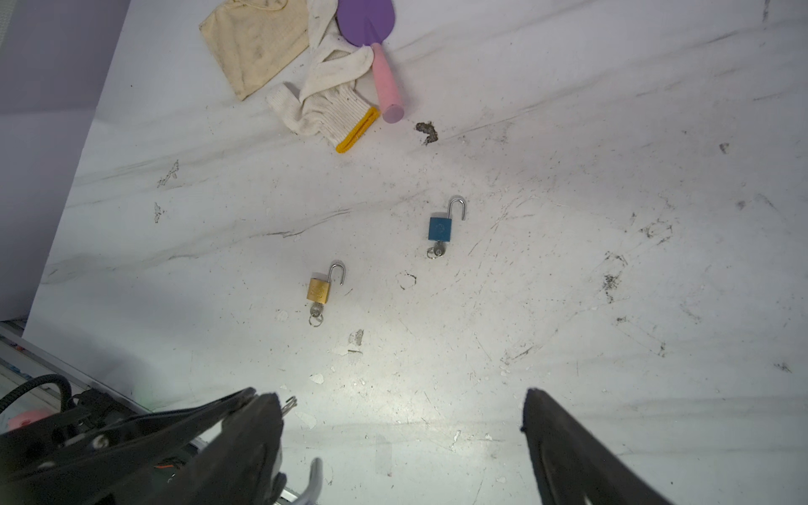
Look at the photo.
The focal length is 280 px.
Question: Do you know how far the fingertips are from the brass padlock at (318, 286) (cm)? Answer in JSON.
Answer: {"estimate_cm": 26.6}

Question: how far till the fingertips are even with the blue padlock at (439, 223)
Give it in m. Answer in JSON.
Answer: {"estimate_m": 0.236}

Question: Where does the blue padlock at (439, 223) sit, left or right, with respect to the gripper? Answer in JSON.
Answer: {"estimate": "right"}

